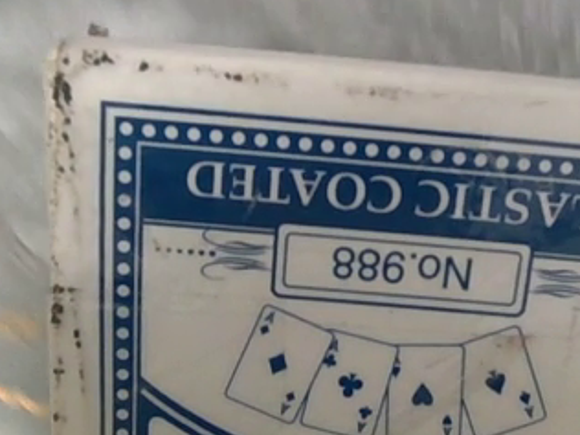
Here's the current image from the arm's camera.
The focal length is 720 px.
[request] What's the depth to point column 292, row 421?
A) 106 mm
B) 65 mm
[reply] B
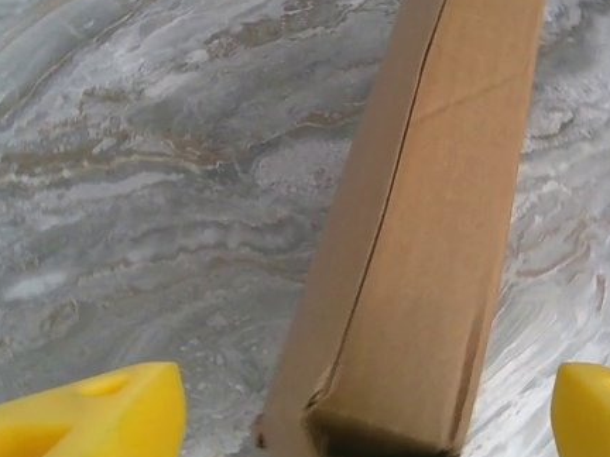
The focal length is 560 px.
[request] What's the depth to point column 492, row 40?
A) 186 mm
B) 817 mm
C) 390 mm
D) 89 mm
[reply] A
